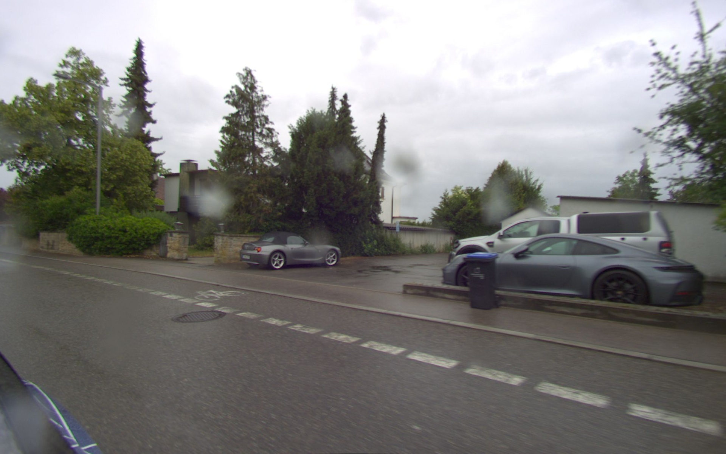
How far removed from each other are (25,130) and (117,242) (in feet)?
23.7

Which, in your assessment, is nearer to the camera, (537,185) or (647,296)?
(647,296)

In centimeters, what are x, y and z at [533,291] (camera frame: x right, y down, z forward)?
(322, 118, 691)

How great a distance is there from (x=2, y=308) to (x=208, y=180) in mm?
21732

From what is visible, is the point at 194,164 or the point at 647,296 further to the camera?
the point at 194,164

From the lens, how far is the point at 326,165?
49.3 ft

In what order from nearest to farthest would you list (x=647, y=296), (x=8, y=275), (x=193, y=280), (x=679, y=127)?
(x=647, y=296) → (x=679, y=127) → (x=193, y=280) → (x=8, y=275)

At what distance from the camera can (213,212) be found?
23393 mm

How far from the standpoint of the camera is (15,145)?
19816 millimetres

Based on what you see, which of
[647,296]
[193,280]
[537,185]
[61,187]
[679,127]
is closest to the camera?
[647,296]

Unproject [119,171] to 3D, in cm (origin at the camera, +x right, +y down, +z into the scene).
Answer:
(-1300, -289, 2060)

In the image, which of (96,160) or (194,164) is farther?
(194,164)

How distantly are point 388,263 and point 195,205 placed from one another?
1690 cm

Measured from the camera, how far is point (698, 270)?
5507mm

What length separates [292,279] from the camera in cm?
1036

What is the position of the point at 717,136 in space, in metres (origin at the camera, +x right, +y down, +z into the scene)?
(6.25, -1.51, 6.55)

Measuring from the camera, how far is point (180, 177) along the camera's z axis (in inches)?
1136

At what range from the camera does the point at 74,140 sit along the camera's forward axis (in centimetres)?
2405

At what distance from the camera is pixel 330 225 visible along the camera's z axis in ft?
56.6

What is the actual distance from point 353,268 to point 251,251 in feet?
12.6

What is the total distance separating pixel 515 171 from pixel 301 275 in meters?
30.9

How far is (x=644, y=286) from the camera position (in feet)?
19.1

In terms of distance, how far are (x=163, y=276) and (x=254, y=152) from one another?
6696 mm
